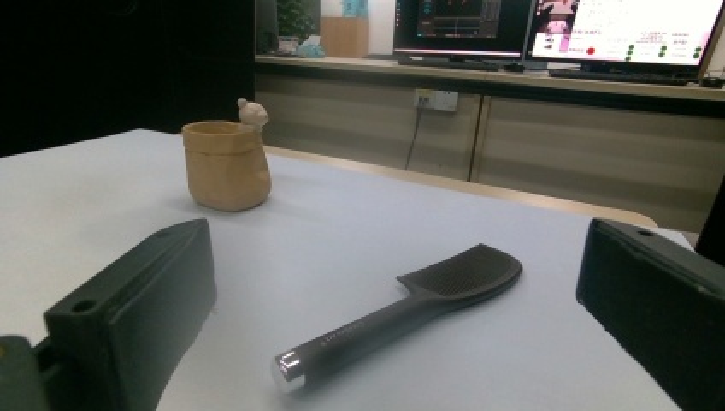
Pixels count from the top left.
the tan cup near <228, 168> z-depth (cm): 36
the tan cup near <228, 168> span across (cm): 8
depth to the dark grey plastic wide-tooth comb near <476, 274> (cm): 28
